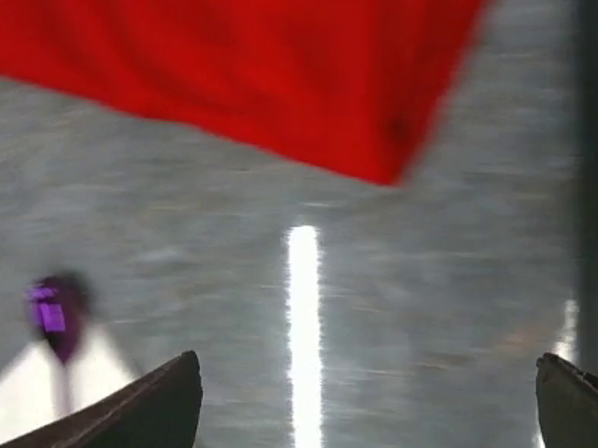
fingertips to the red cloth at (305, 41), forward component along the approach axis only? ~0.193 meters.
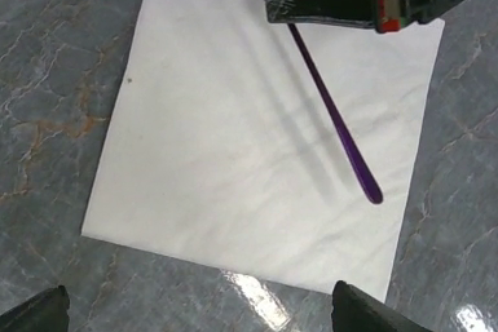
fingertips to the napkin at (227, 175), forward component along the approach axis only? ~0.140 meters.
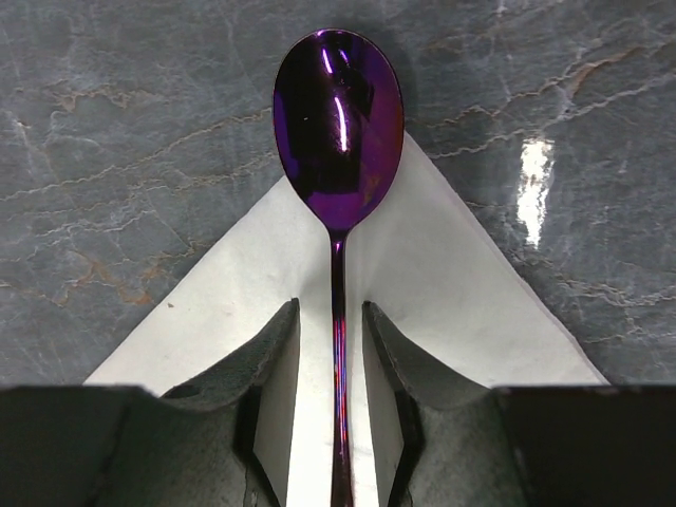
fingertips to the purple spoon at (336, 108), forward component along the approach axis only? ~0.023 meters.
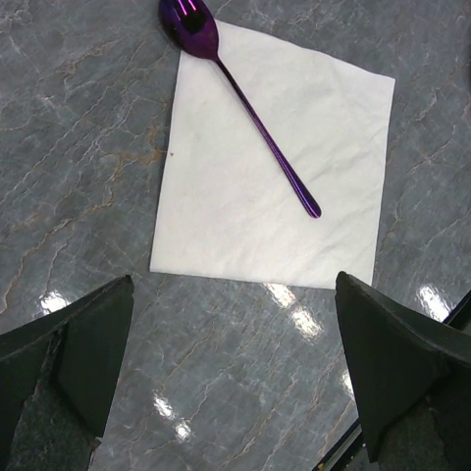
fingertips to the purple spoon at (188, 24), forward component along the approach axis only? ~0.222 meters.
